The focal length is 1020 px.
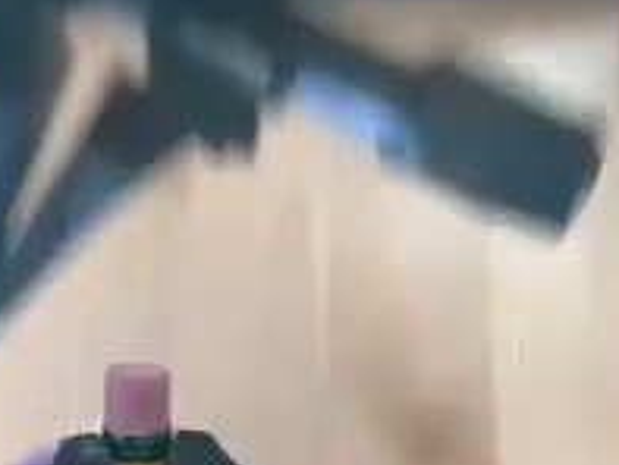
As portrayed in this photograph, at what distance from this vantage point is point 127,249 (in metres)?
0.326

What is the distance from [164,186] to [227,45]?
0.158 meters

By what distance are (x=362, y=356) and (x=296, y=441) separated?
1.29 inches

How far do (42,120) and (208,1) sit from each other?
0.040m

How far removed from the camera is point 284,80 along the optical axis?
19.2 centimetres

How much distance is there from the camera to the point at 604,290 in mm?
315

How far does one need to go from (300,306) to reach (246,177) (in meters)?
0.055

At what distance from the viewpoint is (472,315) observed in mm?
309

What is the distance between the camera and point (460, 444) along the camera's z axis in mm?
284

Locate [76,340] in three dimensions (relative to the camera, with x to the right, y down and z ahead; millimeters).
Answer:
(-70, 32, 304)

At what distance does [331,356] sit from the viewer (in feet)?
0.987

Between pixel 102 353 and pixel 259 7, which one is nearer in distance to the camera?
pixel 259 7

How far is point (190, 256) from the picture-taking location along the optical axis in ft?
1.063

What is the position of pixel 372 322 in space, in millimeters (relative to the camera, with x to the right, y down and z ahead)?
(17, 26, 308)

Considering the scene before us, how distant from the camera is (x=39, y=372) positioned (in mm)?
297

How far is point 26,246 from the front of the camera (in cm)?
20.3

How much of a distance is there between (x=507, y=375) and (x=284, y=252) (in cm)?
7.4

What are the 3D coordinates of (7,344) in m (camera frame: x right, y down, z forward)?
(-0.092, 0.034, 0.303)

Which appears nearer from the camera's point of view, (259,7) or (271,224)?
(259,7)

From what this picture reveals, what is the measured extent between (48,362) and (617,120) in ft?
0.636
